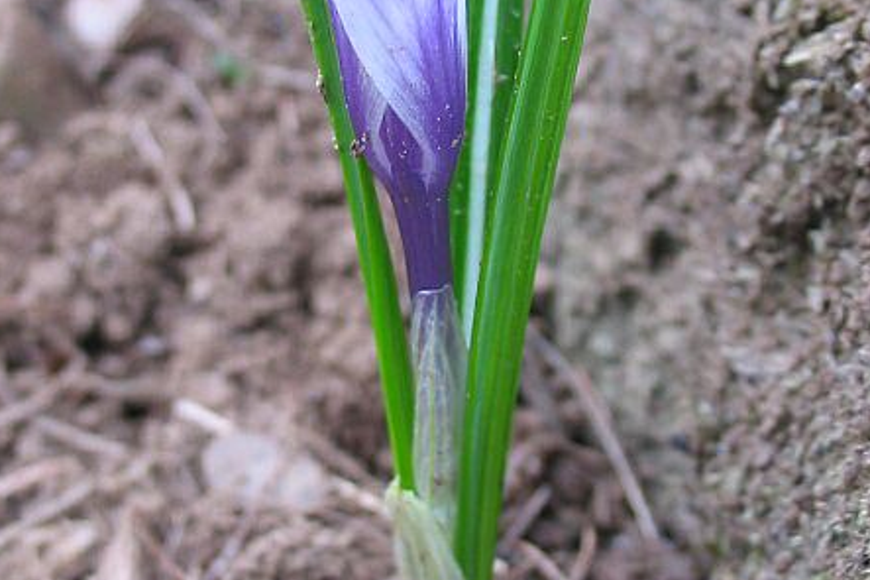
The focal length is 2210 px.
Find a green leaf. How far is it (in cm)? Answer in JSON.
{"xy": [535, 156], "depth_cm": 15.2}
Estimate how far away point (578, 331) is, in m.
0.21
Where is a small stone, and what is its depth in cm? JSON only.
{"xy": [2, 69], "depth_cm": 23.4}
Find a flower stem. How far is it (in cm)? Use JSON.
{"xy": [438, 573], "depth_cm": 16.1}
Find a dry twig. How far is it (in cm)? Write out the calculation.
Location: (601, 431)
Opposite edges: (539, 331), (660, 539)
Size in pixels = √((660 - 539)² + (539 - 331)²) = 241 px
Real size ≈ 2.2 cm
Distance = focal length · real size / size in pixels = 2210 · 2.2 / 241 = 20.2 cm
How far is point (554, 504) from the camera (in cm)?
19.9
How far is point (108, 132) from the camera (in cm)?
23.4
